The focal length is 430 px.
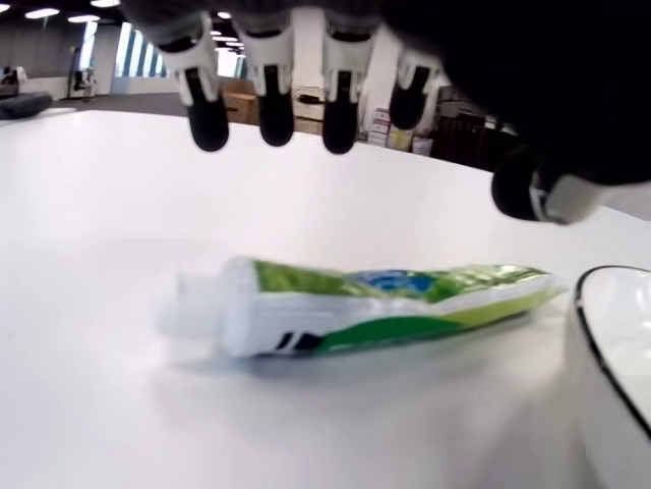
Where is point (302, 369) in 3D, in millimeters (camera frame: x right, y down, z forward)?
(-6, 34, 115)

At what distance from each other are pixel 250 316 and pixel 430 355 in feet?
0.210

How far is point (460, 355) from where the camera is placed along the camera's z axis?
13.3 centimetres

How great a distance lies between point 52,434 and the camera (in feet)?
0.228

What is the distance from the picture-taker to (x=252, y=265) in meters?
0.107

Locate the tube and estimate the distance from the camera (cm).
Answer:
[376,304], 11.7 cm

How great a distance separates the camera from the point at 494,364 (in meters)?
0.131

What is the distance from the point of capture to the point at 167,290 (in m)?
0.141

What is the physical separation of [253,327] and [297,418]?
0.025 meters

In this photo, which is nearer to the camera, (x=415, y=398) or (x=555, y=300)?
(x=415, y=398)

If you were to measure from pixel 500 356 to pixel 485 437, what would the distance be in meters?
0.045

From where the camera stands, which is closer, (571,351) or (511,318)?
(571,351)

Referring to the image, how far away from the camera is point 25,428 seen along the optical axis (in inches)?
2.66

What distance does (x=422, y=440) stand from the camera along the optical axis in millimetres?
95

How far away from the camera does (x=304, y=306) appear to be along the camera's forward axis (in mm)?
105

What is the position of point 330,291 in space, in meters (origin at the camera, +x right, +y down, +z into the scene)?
(0.002, 0.012, 0.111)

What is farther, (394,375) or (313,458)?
(394,375)

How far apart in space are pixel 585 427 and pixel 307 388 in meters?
0.072
